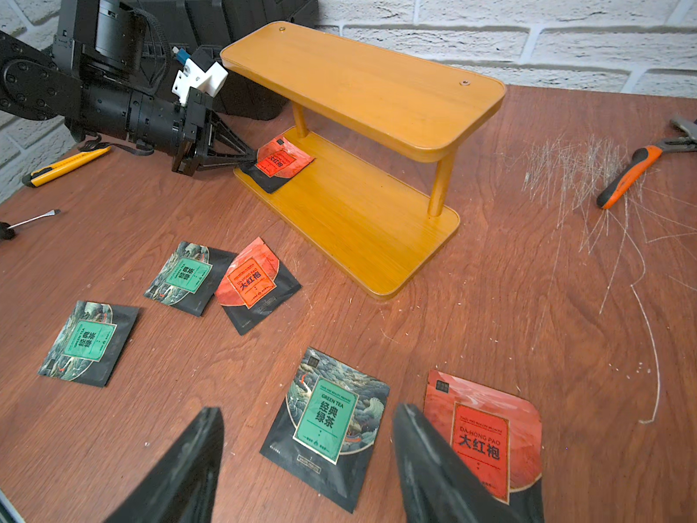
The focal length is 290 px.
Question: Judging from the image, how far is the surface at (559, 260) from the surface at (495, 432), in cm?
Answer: That's roughly 17.8 cm.

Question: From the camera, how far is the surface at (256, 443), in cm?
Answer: Roughly 23.9 cm.

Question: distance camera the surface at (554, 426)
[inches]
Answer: Somewhere near 9.8 in.

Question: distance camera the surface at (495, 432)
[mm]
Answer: It's about 243 mm away.

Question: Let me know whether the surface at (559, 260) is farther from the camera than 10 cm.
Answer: Yes.

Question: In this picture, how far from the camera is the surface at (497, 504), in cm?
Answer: Its depth is about 6.7 cm.

